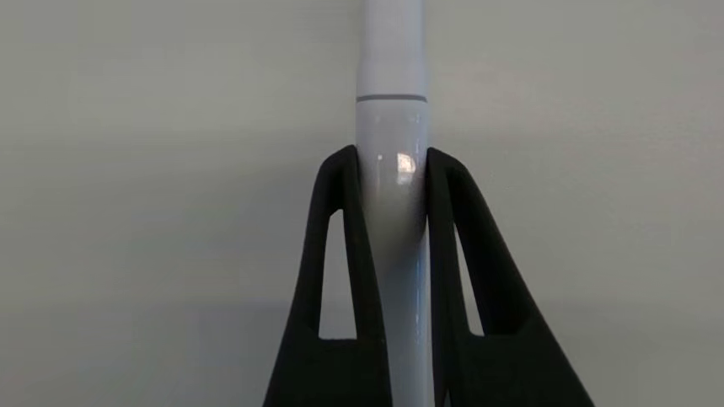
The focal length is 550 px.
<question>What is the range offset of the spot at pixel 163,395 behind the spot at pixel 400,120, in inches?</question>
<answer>About 1.9 inches.</answer>
